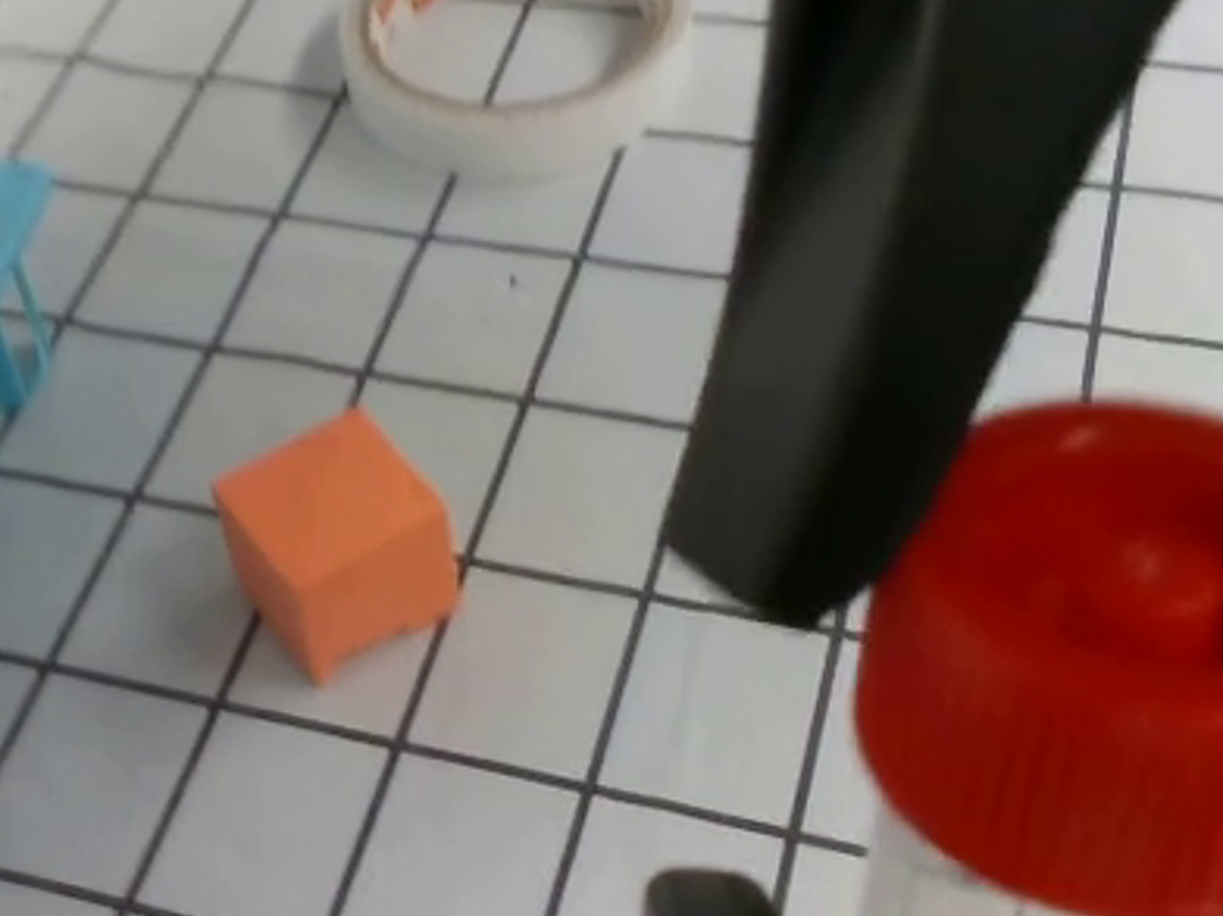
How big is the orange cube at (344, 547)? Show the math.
Actual size ≈ 4.6 cm
Endpoints: (289, 442), (393, 638)
Apparent size = sqrt((393 - 289)^2 + (638 - 442)^2) = 222 px
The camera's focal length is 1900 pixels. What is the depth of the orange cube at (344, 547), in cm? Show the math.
Distance = focal length * actual size / apparent size = 1900 * 4.6 / 222 = 39.4 cm
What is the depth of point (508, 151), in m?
0.483
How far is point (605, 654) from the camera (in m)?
0.392
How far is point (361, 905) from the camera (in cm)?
36.2
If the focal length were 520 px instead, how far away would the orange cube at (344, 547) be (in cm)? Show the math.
Distance = focal length * actual size / apparent size = 520 * 4.6 / 222 = 10.8 cm
